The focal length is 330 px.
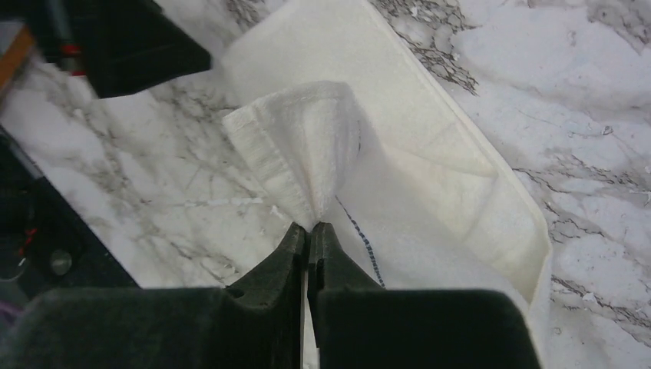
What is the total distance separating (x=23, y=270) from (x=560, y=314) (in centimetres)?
58.3

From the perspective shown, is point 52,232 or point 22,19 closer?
point 22,19

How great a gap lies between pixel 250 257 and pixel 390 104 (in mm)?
201

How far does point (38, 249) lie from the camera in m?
0.398

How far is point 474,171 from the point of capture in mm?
284

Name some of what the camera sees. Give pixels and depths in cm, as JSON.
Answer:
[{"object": "cloth", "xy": [307, 147], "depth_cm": 14.2}]

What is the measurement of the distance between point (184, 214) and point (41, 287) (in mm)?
221

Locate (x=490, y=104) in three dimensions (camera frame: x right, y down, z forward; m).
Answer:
(0.137, -0.070, 0.280)

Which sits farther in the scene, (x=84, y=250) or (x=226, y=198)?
(x=84, y=250)

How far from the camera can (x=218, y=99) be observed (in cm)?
34.1

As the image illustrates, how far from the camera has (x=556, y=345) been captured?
0.887ft

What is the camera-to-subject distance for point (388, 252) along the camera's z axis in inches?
11.52

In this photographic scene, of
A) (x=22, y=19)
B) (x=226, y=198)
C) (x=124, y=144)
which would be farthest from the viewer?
(x=124, y=144)

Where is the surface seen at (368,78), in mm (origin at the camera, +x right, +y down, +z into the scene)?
(37, -99, 304)

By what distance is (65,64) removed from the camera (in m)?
0.199

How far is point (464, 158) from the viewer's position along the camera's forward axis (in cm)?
28.5

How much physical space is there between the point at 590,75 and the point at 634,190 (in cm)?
9.6

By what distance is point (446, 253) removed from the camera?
0.927 feet
